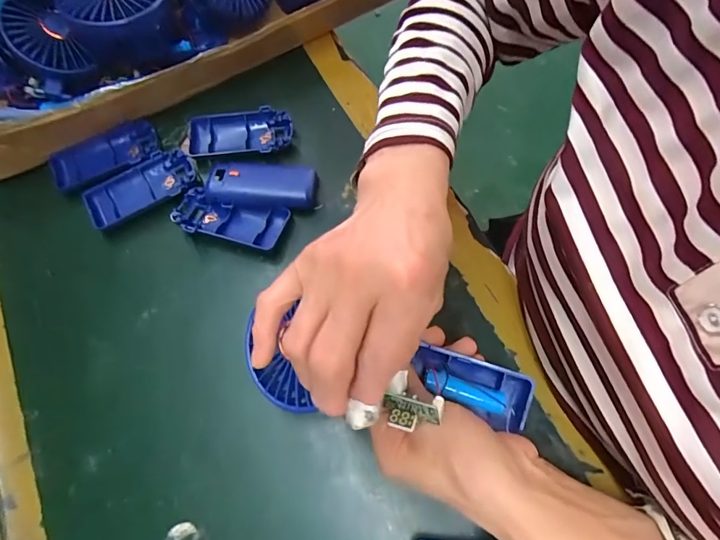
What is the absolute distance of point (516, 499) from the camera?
195 millimetres

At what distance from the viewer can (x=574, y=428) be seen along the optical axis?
0.284m

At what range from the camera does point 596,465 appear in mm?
275

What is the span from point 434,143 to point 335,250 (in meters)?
0.091

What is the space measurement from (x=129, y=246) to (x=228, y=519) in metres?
0.231

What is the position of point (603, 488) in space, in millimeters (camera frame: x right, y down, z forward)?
(159, 142, 271)

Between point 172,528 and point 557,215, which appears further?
point 172,528

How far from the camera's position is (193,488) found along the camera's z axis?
27.9cm

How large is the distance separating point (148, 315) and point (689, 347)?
34.4 cm

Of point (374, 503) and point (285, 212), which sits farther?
point (285, 212)

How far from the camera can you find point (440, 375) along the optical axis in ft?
0.831

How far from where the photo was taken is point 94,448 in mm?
289

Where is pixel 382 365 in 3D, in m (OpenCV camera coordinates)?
(0.010, 0.043, 0.188)

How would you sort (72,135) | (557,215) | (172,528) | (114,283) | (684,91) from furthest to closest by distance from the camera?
1. (72,135)
2. (114,283)
3. (172,528)
4. (557,215)
5. (684,91)

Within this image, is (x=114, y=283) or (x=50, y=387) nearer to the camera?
(x=50, y=387)

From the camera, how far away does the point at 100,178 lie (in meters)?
0.371

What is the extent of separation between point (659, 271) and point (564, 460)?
15.6 cm

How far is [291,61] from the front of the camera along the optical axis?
46.0cm

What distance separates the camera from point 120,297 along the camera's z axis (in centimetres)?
34.0

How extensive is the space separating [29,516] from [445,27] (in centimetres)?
41.8

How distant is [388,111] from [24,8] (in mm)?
381

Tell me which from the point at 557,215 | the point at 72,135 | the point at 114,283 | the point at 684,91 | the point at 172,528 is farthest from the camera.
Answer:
the point at 72,135

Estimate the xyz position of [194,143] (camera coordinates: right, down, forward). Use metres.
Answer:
(-0.157, -0.120, 0.394)
